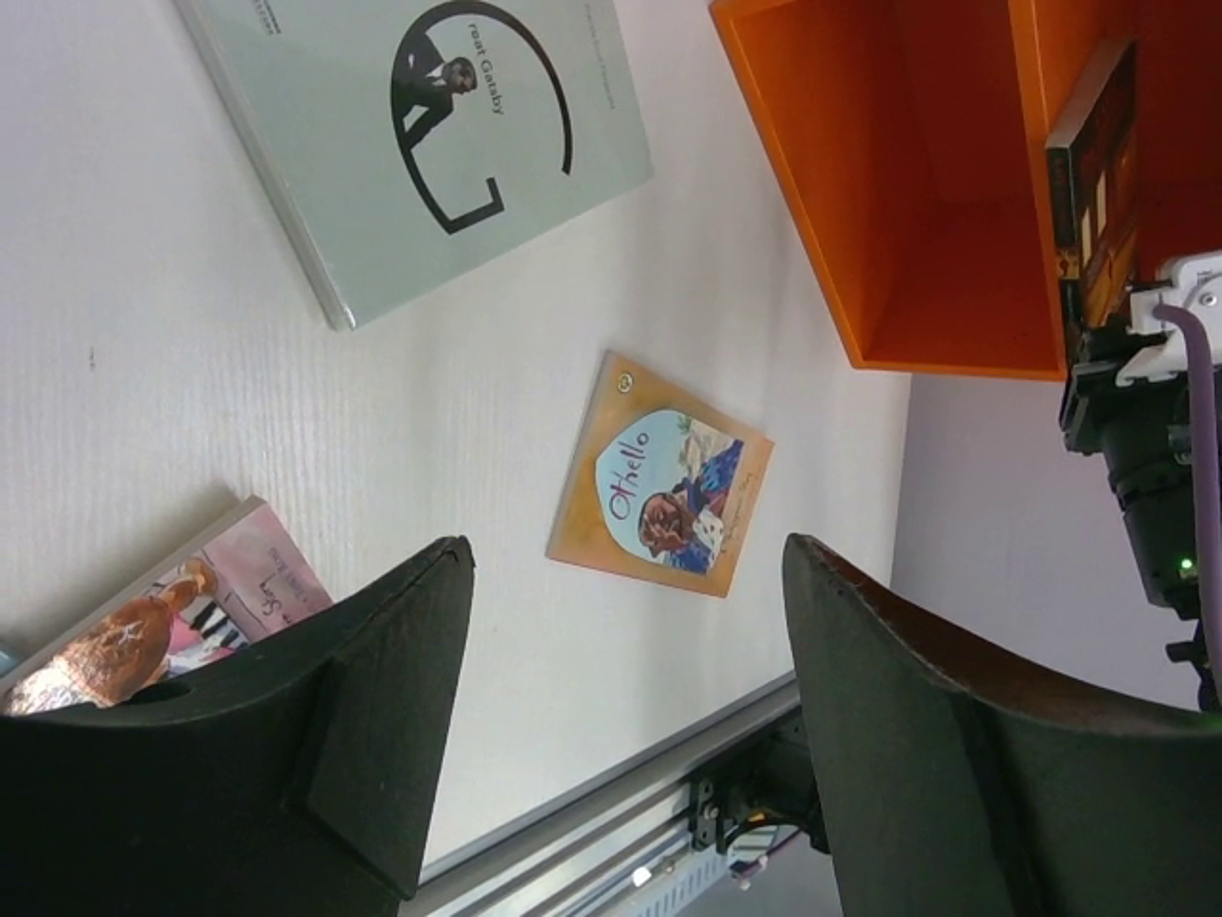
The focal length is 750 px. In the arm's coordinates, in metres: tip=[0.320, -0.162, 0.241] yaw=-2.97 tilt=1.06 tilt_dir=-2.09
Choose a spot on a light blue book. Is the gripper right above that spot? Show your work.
Light blue book: at (422, 134)
Where the gripper would land: (216, 463)
Error right in the picture ≈ 0.087 m
Error up in the picture ≈ 0.140 m
Picture right, in the arm's axes = (cos(yaw), sin(yaw)) = (cos(-2.97), sin(-2.97)) = (-0.985, -0.171)
Picture up, in the arm's axes = (-sin(yaw), cos(yaw)) = (0.171, -0.985)
Move = error right × picture right + error up × picture up = 0.087 × (-0.985, -0.171) + 0.140 × (0.171, -0.985) = (-0.062, -0.153) m
Target = tip + move = (0.320, -0.162) + (-0.062, -0.153) = (0.258, -0.315) m
Length of the move = √((-0.062)² + (-0.153)²) = 0.165 m
Lined up (within 0.02 m)? 0.165 ≥ 0.02, so no
